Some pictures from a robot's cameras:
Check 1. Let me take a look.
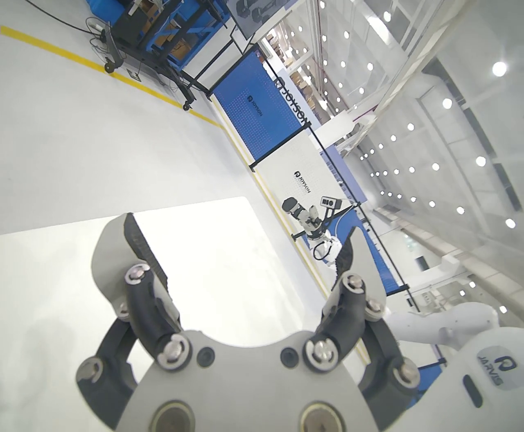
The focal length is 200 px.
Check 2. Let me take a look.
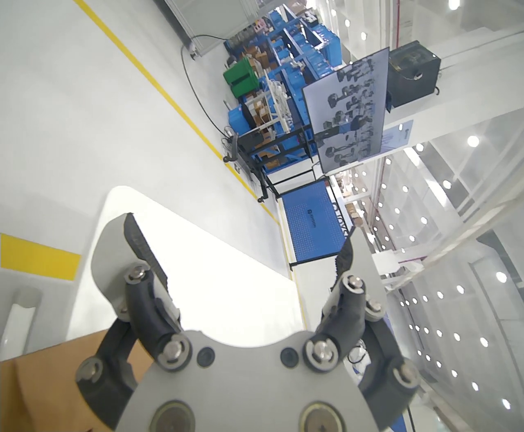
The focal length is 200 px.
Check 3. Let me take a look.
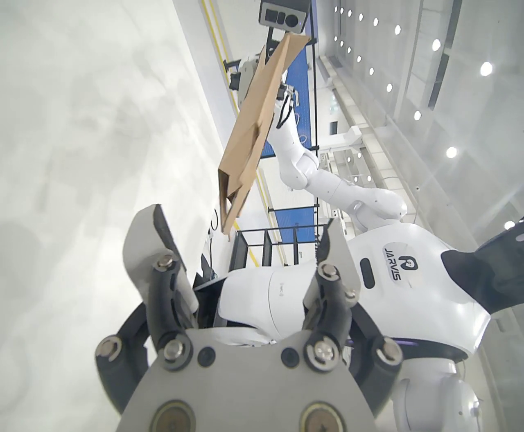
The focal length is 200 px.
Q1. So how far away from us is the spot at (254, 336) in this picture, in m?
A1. Around 0.55 metres

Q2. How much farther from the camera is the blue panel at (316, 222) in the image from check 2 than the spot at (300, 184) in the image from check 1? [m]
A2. 0.61 metres

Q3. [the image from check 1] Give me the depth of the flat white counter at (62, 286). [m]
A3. Around 0.23 metres

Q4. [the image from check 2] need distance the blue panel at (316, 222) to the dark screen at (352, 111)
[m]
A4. Around 2.10 metres

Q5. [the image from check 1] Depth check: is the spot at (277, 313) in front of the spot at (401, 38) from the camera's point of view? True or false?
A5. True

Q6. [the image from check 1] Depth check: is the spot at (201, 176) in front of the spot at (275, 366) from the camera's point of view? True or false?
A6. False

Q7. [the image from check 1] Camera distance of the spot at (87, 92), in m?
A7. Around 1.23 metres

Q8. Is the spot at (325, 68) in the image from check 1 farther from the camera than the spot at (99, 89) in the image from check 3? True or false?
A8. True

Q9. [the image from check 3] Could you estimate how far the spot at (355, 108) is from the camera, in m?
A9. Around 5.40 metres

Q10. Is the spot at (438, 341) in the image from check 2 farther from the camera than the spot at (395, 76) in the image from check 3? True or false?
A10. True

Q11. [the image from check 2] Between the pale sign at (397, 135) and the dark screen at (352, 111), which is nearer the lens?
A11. The dark screen

